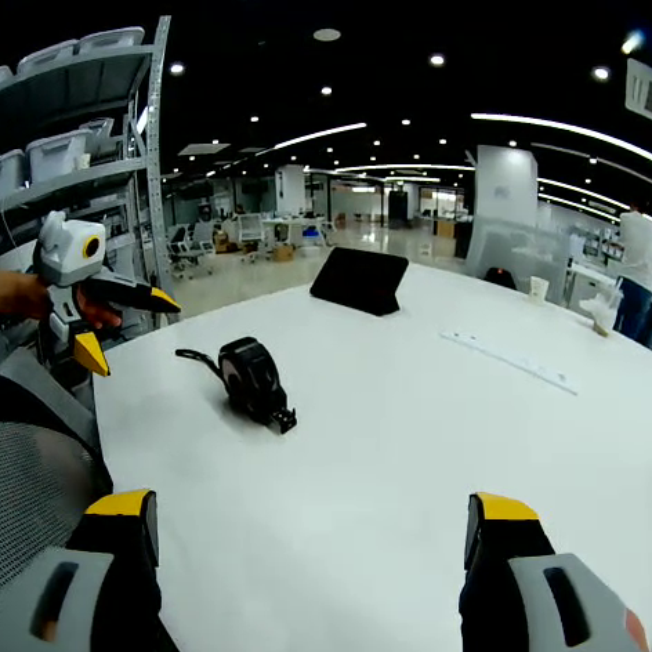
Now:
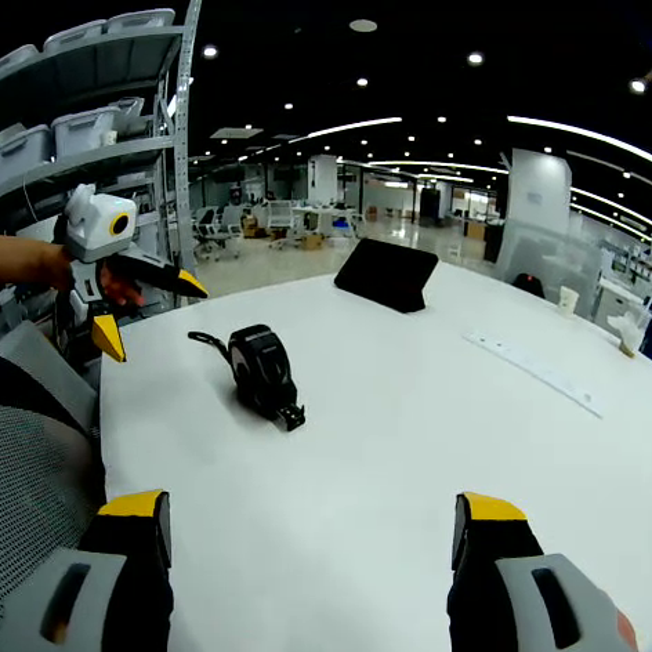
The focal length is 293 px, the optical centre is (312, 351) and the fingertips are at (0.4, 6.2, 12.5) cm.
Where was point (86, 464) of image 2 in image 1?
[90, 487]
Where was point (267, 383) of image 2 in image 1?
[258, 391]
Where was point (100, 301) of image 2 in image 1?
[79, 321]
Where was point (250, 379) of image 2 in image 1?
[242, 388]
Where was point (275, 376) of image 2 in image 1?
[266, 383]
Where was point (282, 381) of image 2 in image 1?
[272, 388]
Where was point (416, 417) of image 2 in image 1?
[400, 413]
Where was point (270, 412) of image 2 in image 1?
[263, 417]
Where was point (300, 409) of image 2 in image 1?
[291, 412]
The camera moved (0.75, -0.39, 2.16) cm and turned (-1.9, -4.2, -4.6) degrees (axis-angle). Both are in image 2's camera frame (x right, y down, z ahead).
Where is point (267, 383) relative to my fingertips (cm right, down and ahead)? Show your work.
Same point in image 1: (258, 391)
Lens distortion: small
Corrected for the turn = (258, 391) rotated by (1.9, 4.2, 4.6) degrees = (277, 377)
Shift in x = 277 - 267 = 10 px
Pixels from centre = 277 - 312 = -35 px
Depth = (focal length * move right - pixels from centre * move ahead) / shift = (293 * 0.75 - (-35) * 2.16) / 10 = (219.75 - (-75.6)) / 10 = 295.35 / 10 = 29.5 cm
Right of the camera: about -4.7 cm
Down from the camera: about 3.2 cm
Offset = (right, down, depth) - fingertips = (-4.7, 3.2, 29.5) - (0.4, 6.2, 12.5) = (-5.1, -3.0, 17.0) cm
Would the fingertips close on that exact spot? no
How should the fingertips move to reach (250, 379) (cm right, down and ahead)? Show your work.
Same point in image 1: (242, 388)
Lens distortion: too large to triangulate
Depth by eye: about 29.7 cm
Right of the camera = (x - centre x) * depth / focal length = (250 - 312) * 29.7 / 293 = -6.3 cm
Down from the camera = (y - centre y) * depth / focal length = (379 - 351) * 29.7 / 293 = 2.8 cm
Offset = (right, down, depth) - fingertips = (-6.3, 2.8, 29.7) - (0.4, 6.2, 12.5) = (-6.7, -3.4, 17.2) cm
Would the fingertips close on that exact spot? no
